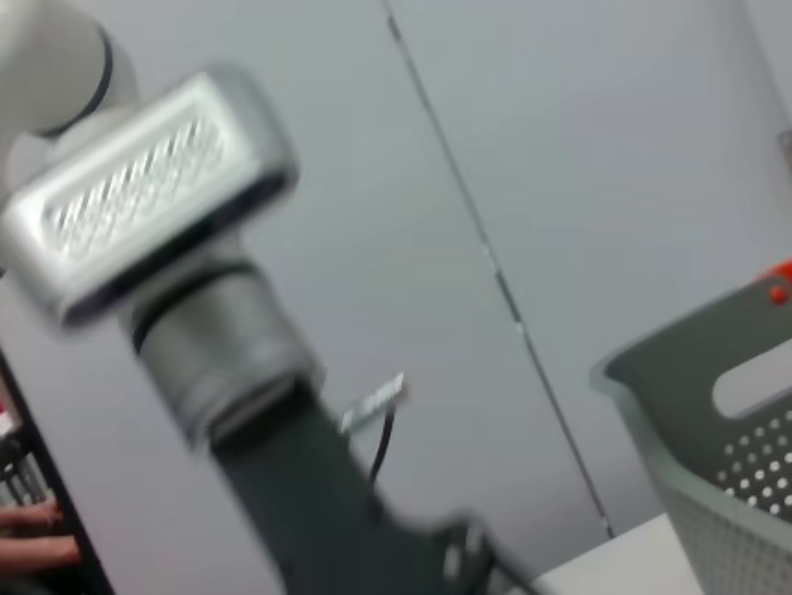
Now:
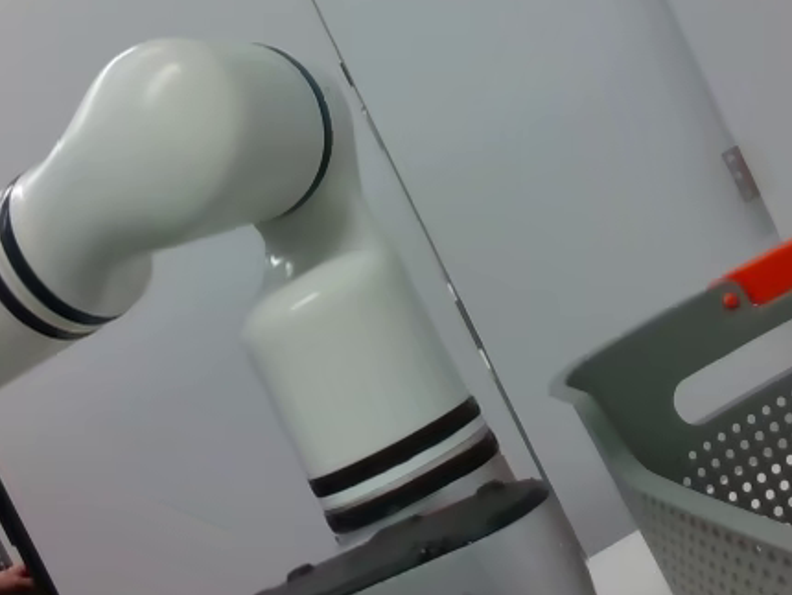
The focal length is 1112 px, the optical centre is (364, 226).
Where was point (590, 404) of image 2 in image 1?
[628, 397]
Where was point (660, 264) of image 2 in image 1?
[705, 245]
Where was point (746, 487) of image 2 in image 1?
[782, 483]
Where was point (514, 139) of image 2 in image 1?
[564, 111]
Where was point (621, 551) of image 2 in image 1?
[647, 531]
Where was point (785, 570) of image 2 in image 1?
out of view
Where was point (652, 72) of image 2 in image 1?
[710, 49]
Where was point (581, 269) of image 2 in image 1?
[624, 246]
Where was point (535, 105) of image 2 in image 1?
[587, 78]
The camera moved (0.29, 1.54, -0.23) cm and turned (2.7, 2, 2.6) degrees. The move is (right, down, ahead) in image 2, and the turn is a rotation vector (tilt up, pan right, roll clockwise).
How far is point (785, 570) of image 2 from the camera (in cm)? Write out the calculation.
Same point in image 1: out of view, so can't triangulate
Estimated depth ≈ 39.3 cm
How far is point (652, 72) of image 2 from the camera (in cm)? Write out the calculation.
Same point in image 1: (710, 49)
Lens distortion: small
Corrected for the turn = (710, 49) rotated by (-2.7, -2, -2.6) degrees = (659, 90)
Parallax in y = 90 − 72 = 18 px
Pixels from centre = 90 − 226 = -136 px
Depth = (focal length × move down − pixels from centre × move ahead) ÷ parallax = (1112 × 1.54 − (-136) × (-0.23)) ÷ 18 = (1712.48 − 31.28) ÷ 18 = 1681.2 ÷ 18 = 93.4 cm
